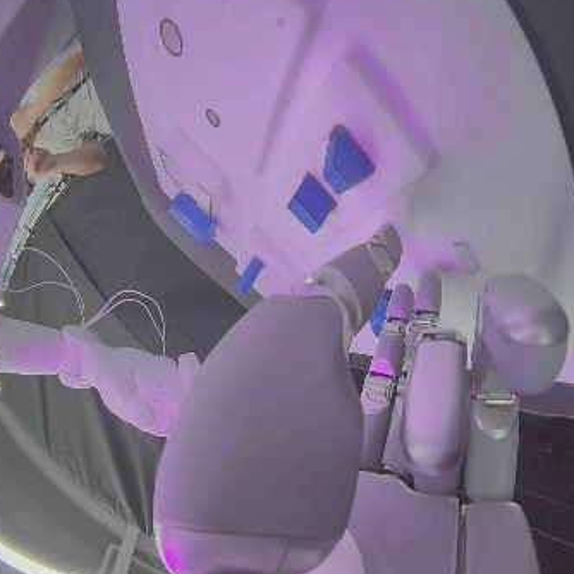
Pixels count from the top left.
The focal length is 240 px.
Question: What depth does the camera see the spot at pixel (411, 81) at? Tell me briefly.
Answer: Somewhere near 68 millimetres.

Question: Estimate depth: the spot at pixel (306, 95). Answer in a sentence.
Answer: Its depth is about 102 millimetres.

Question: So how far away from us is the spot at pixel (308, 119) in this picture? Answer in a sentence.
Answer: Its depth is about 111 millimetres.

